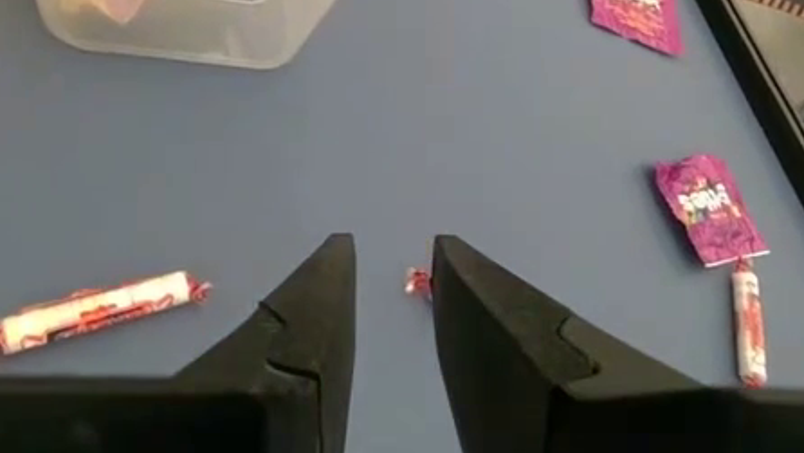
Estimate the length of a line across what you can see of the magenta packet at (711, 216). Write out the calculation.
Physical size: about 6.9 cm
Opposite edges: (684, 159), (733, 261)
Size in the image = sqrt((733 - 684)^2 + (261 - 159)^2) = 113 px
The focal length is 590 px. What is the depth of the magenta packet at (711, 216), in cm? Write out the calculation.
Distance = focal length * physical size / size in the image = 590 * 6.9 / 113 = 36.0 cm
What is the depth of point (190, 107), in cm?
27.2
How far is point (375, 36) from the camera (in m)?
0.341
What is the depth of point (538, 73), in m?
0.379
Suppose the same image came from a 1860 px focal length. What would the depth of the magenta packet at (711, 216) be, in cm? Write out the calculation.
Distance = focal length * physical size / size in the image = 1860 * 6.9 / 113 = 113.6 cm
